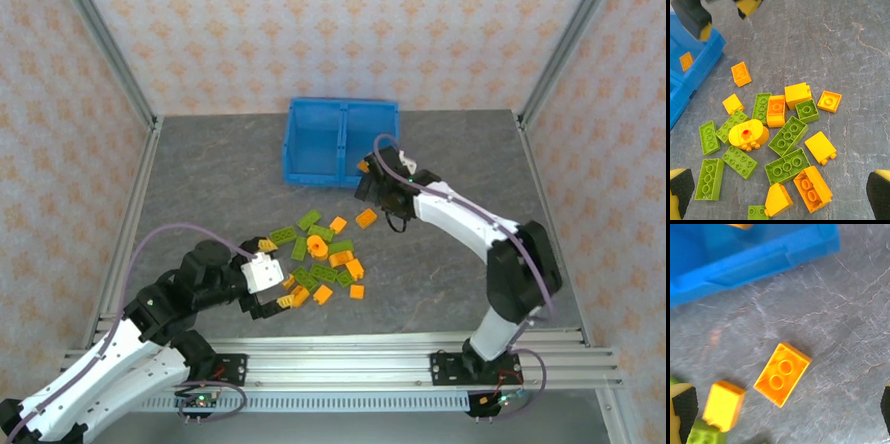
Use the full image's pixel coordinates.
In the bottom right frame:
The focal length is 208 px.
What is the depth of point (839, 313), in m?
0.196
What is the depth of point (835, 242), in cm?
15.6
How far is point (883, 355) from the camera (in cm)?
18.4
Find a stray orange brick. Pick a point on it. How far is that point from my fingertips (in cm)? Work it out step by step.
Where the fingertips would meet: pixel (789, 393), depth ≈ 9.3 cm
Stray orange brick: pixel (782, 374), depth ≈ 18.7 cm
Forward = object depth - fingertip depth = 18.7 - 9.3 = 9.4 cm
Right of the fingertips ≈ -0.6 cm
Down from the fingertips ≈ 1.8 cm
Total distance = √(forward² + right² + down²) = √(9.4² + (-0.6)² + 1.8²) = 9.6 cm
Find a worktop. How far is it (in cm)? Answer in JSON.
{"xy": [871, 295], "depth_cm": 19.0}
